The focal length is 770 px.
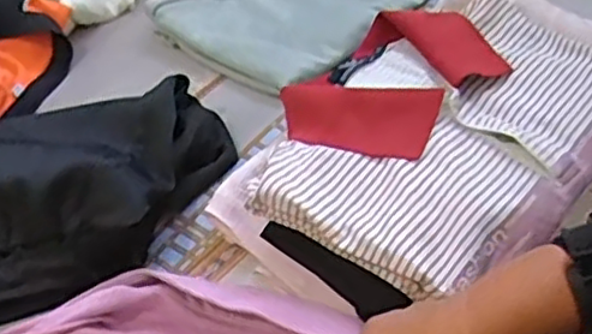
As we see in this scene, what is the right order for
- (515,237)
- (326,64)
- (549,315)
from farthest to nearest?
(326,64) > (515,237) > (549,315)

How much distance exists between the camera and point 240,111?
73.8 cm

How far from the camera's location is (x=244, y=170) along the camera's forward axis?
596mm

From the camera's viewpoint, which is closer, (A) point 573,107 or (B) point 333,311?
(B) point 333,311

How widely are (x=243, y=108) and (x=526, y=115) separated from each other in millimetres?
273

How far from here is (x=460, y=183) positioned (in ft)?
1.791

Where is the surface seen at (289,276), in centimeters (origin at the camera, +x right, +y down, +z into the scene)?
(-0.4, 8.1, 56.4)

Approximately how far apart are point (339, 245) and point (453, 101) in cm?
14.9

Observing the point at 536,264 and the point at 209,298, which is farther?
the point at 209,298

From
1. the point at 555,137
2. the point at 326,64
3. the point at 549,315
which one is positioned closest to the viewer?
the point at 549,315

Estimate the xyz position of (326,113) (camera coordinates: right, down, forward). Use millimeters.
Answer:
(22, -39, 564)

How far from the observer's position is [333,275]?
1.770ft

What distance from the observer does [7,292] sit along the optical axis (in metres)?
0.585

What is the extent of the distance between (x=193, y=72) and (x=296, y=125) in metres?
0.220

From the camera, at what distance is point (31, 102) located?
808 mm

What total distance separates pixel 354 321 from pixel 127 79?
40.6 centimetres

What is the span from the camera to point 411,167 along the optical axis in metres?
0.556

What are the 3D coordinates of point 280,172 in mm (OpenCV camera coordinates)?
(-11, 4, 549)

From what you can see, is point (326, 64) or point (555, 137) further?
point (326, 64)

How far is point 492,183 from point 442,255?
74mm

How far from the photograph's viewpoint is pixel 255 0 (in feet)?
2.630

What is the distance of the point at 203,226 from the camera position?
620 mm

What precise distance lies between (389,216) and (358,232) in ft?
0.085
